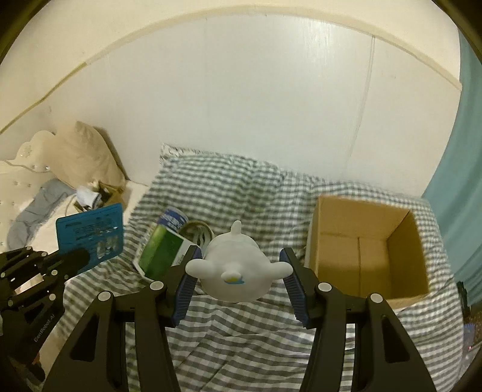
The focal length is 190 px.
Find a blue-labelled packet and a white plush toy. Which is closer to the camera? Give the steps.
Blue-labelled packet: pixel (173, 218), depth ~ 36.6 cm
White plush toy: pixel (235, 268), depth ~ 8.9 cm
Depths: 8.9 < 36.6
Answer: white plush toy
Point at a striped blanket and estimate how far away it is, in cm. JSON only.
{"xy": [241, 337], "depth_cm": 21.8}
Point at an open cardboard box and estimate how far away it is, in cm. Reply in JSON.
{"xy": [370, 241], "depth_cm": 33.4}
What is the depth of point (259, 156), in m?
0.51
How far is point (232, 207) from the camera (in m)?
0.42
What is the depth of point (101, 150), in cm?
55.6
